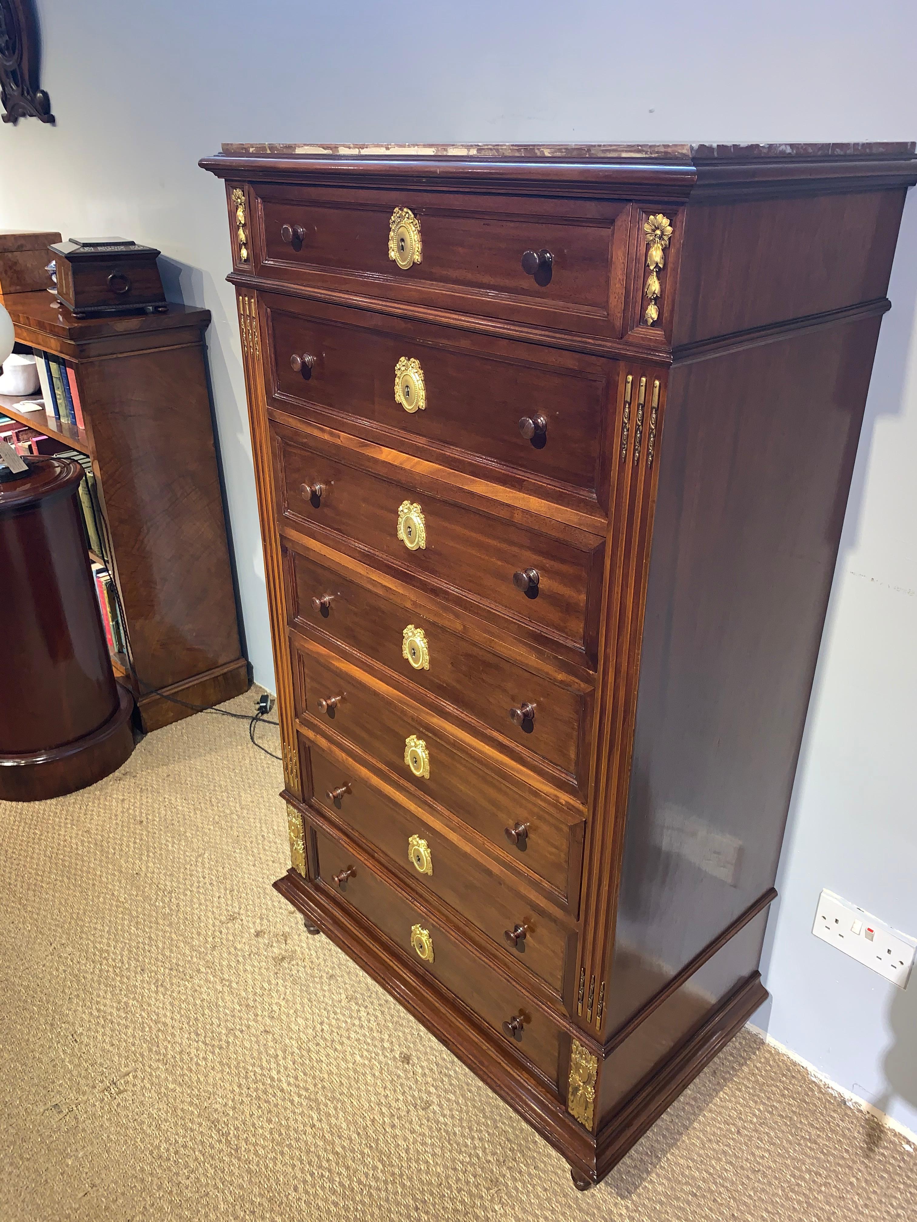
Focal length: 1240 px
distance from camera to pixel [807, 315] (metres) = 1.731
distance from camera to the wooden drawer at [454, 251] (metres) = 1.728
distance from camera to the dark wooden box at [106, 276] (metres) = 2.806
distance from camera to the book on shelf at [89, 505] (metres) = 2.992
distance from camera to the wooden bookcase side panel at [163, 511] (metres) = 2.967
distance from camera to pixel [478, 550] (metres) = 1.858
